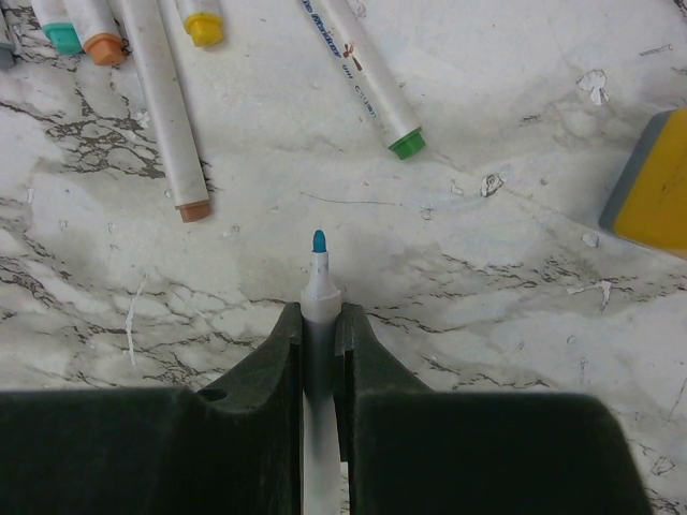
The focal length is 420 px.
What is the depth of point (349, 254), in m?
0.162
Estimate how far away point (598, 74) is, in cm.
13.9
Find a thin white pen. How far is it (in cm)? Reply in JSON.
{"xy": [319, 281], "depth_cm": 13.0}
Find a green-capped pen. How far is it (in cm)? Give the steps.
Position in the image: (365, 73)
Edges: (348, 83), (384, 61)
Apparent size = √((384 - 348)² + (83 - 61)²) = 42 px
Actual size ≈ 1.4 cm
Depth = focal length · actual size / apparent size = 420 · 1.4 / 42 = 14.0 cm
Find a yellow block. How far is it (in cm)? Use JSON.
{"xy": [655, 188], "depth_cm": 12.5}
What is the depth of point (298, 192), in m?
0.159
